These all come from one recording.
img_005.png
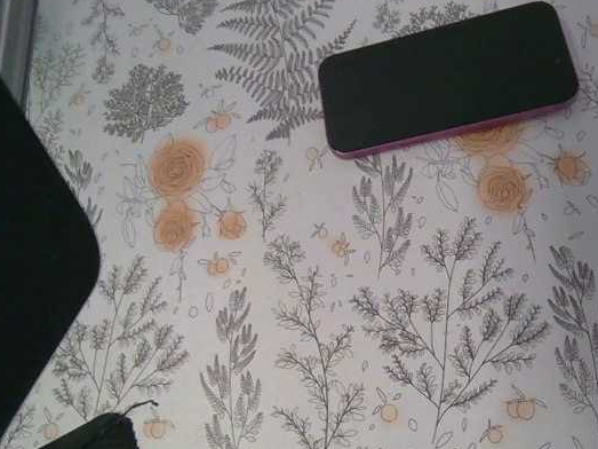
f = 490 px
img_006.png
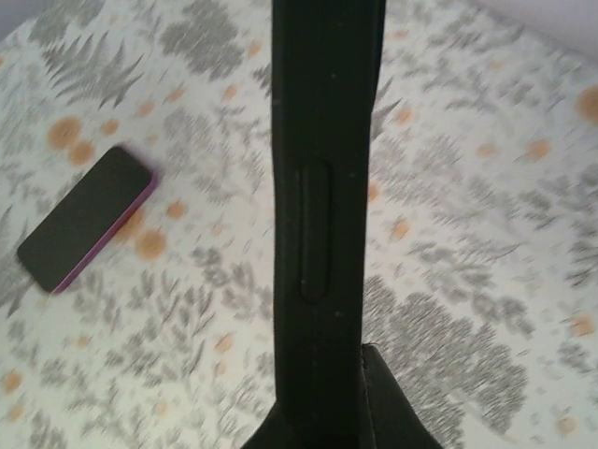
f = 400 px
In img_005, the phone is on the right.
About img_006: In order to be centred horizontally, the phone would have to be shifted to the right.
